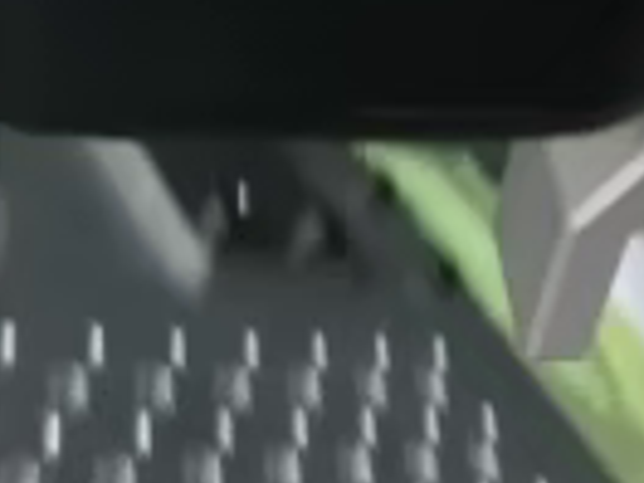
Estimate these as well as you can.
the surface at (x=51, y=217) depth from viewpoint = 29.0 cm
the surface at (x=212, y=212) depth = 32.5 cm
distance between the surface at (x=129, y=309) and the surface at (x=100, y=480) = 4.8 cm
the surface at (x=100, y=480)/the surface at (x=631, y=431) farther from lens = the surface at (x=631, y=431)
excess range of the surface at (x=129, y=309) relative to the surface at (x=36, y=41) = 19.8 cm
